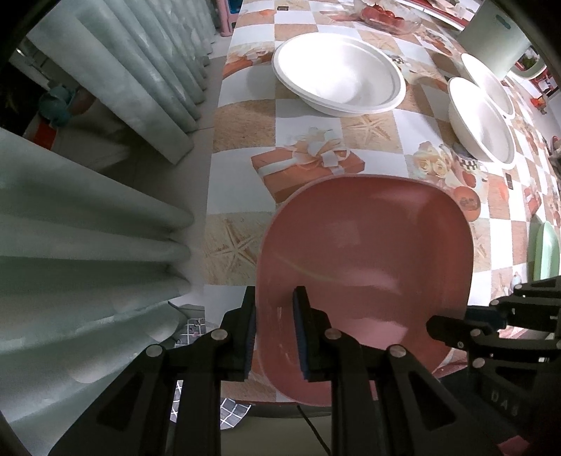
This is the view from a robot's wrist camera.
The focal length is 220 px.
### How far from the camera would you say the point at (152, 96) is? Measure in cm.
I'd say 48.3 cm.

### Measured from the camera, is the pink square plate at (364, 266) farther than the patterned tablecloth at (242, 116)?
No

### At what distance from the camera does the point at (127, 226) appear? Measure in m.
It's about 0.462 m away.

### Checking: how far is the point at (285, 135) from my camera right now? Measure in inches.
Looks like 7.3 in.

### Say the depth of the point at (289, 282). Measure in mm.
Around 140 mm.

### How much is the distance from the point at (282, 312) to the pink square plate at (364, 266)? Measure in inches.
My estimate is 2.6 in.

